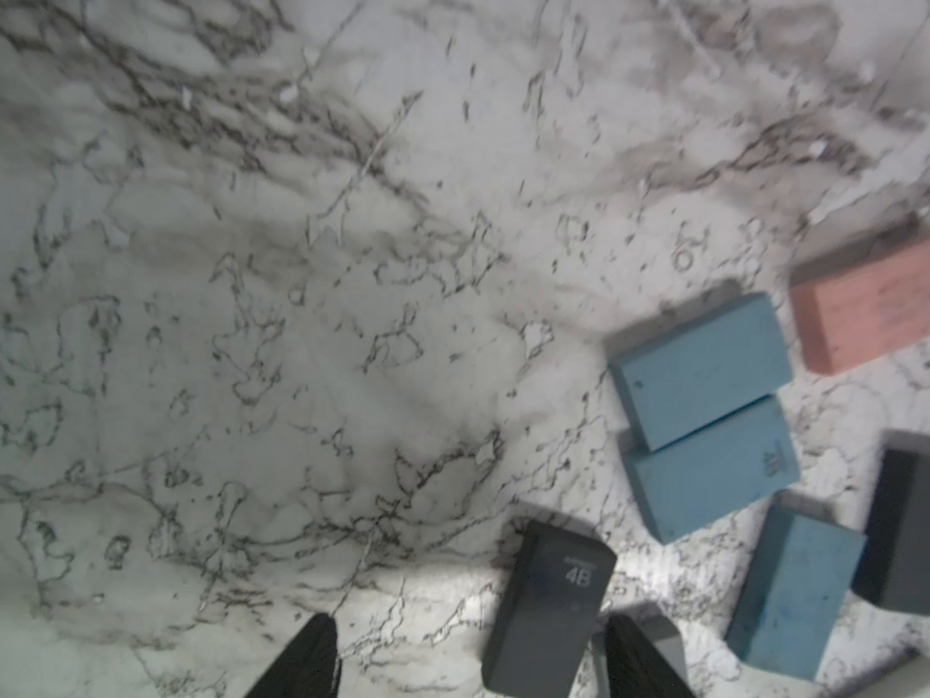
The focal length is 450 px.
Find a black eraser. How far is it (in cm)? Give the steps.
Pixel: (549, 610)
Edges: (501, 601), (593, 631)
Size in pixels = sqrt((593 - 501)^2 + (631 - 601)^2) = 97 px
True size: about 2.7 cm
Distance from the camera = focal length * true size / size in pixels = 450 * 2.7 / 97 = 12.5 cm
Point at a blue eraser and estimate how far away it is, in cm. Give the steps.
Pixel: (683, 380)
Edges: (624, 409), (782, 332)
Size in pixels = sqrt((782 - 624)^2 + (409 - 332)^2) = 176 px
True size: about 4.6 cm
Distance from the camera = focal length * true size / size in pixels = 450 * 4.6 / 176 = 11.8 cm
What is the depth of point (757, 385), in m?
0.122
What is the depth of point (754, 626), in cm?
13.0
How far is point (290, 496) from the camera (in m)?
0.122
